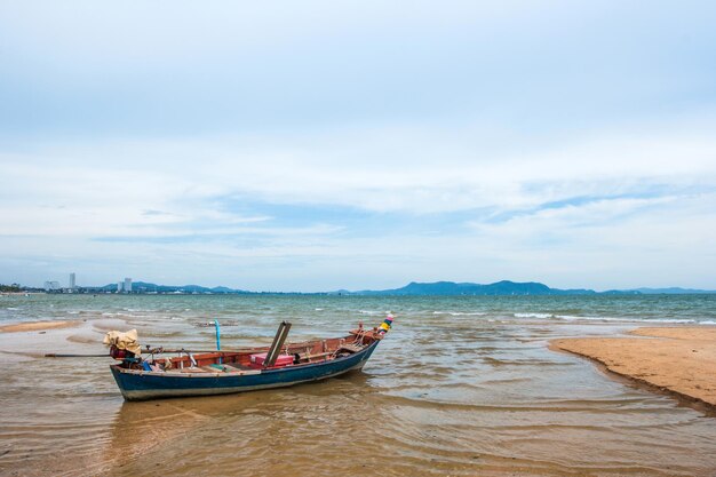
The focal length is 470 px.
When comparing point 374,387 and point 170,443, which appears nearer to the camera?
point 170,443

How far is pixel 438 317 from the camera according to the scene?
170 feet

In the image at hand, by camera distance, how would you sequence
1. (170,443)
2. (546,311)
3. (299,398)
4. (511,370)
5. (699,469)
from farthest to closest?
(546,311)
(511,370)
(299,398)
(170,443)
(699,469)

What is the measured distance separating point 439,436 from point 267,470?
11.9 feet

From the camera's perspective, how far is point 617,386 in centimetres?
1428

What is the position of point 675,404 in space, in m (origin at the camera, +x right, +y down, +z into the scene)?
(7.94, 4.15, 11.87)

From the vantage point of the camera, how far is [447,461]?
327 inches

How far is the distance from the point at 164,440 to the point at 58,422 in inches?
123

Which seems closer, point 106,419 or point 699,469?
point 699,469

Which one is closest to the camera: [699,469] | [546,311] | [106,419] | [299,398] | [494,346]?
[699,469]

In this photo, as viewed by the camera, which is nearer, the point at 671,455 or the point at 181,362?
the point at 671,455

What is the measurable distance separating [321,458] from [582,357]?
50.4ft

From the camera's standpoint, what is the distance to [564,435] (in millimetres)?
9789

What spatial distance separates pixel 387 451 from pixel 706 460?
559 centimetres

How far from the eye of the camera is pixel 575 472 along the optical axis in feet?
25.8

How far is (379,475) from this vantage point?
7785 mm

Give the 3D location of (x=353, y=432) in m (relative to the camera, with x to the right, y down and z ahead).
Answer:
(-0.09, 4.16, 10.16)

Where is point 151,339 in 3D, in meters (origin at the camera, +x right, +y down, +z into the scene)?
(-12.32, 6.01, 28.31)

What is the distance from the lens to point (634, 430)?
10023mm

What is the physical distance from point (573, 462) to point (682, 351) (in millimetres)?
14933

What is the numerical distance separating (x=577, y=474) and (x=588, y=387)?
7.28 m

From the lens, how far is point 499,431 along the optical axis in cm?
1005

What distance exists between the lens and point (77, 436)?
991cm
